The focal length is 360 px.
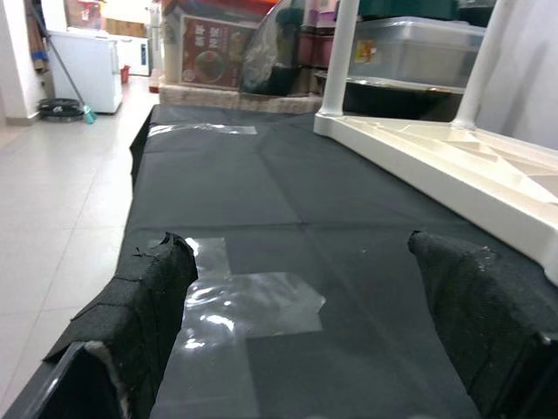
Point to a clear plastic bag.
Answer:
(248, 305)

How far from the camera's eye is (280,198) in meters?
0.374

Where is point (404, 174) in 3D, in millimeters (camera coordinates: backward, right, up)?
(-476, 158, 49)

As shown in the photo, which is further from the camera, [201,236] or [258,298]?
[201,236]

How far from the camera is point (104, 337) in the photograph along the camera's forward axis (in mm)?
60

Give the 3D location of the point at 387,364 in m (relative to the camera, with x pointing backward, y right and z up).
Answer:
(-0.187, 0.053, -0.079)

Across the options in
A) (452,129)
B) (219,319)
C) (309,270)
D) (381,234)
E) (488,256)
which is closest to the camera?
(488,256)

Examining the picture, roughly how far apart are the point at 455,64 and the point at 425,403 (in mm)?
925

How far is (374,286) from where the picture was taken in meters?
0.249

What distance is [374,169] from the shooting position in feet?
1.661

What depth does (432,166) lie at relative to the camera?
17.10 inches

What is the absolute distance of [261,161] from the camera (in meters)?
0.476

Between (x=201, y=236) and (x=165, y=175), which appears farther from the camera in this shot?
(x=165, y=175)

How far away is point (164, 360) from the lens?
0.267ft

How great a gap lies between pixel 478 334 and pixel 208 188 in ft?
1.076

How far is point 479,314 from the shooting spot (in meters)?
0.075

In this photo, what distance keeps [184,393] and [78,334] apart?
0.380ft

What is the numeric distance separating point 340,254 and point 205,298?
115 mm
